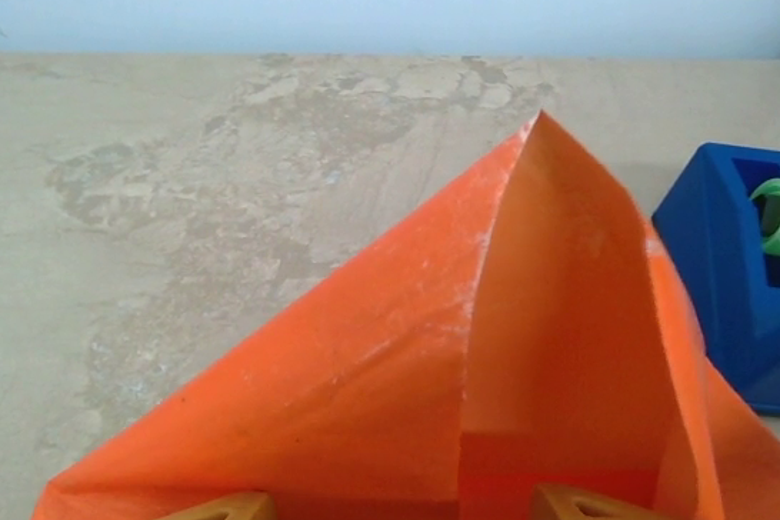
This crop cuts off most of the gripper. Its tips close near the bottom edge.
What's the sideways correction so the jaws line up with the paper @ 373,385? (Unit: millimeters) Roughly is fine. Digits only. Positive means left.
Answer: 4
